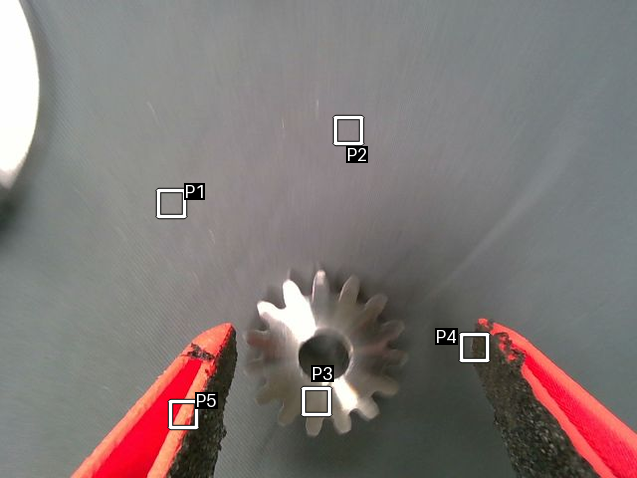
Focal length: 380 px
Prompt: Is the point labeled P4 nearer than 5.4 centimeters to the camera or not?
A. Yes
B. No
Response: B

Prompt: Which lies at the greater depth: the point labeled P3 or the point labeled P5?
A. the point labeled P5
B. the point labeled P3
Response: B

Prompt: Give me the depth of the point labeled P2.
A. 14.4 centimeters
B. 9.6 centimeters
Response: A

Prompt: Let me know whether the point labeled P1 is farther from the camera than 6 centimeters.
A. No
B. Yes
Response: B

